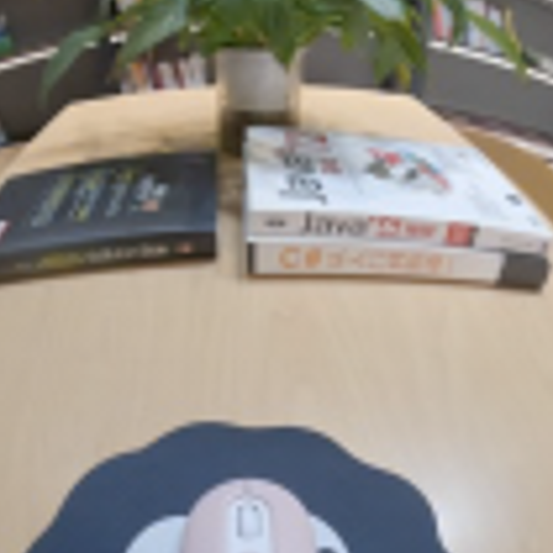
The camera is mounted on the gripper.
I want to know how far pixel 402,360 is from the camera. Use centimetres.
29.6
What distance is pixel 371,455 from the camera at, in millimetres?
236
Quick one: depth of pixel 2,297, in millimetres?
339
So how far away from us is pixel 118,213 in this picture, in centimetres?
37.9
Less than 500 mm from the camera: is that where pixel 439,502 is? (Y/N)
Y
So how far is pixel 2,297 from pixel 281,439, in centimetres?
26.4
